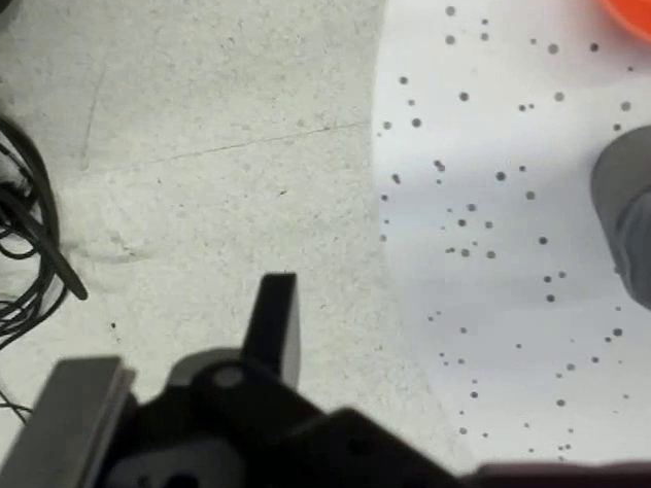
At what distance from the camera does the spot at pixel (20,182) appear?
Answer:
around 98.7 cm
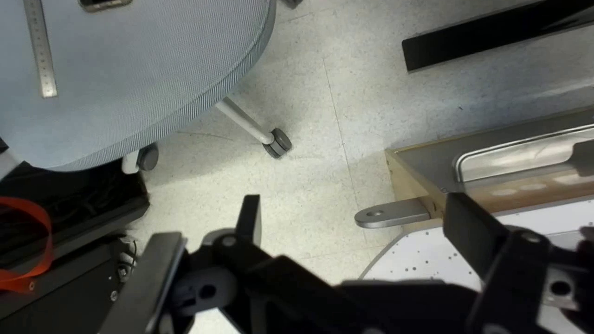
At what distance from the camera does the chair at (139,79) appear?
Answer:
around 42.4 cm
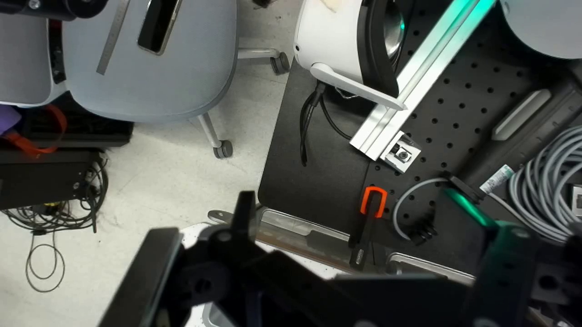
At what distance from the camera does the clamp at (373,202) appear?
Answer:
around 42.0 cm
